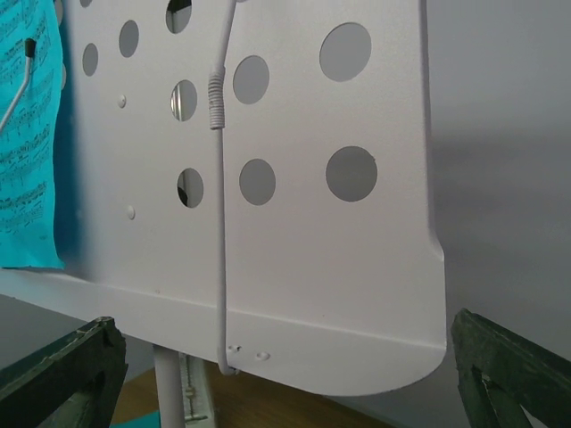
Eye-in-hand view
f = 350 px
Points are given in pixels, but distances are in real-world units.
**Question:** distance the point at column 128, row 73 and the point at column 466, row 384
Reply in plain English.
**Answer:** The direct distance between the point at column 128, row 73 and the point at column 466, row 384 works out to 213 millimetres.

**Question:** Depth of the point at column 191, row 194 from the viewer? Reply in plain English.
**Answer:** Measured from the camera, the point at column 191, row 194 is 175 millimetres away.

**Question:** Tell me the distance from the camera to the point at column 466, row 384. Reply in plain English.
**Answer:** The point at column 466, row 384 has a depth from the camera of 87 millimetres.

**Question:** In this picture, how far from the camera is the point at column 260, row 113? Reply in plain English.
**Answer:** The point at column 260, row 113 lies at roughly 145 millimetres from the camera.

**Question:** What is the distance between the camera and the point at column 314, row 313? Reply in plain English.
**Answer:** The point at column 314, row 313 has a depth from the camera of 139 millimetres.

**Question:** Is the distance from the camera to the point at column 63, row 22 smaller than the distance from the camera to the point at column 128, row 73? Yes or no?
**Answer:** No.

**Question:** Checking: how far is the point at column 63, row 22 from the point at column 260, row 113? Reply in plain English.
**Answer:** Taking depth into account, the point at column 63, row 22 and the point at column 260, row 113 are 186 millimetres apart.

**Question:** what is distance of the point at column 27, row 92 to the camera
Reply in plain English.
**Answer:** Looking through the camera, the point at column 27, row 92 is about 270 millimetres away.

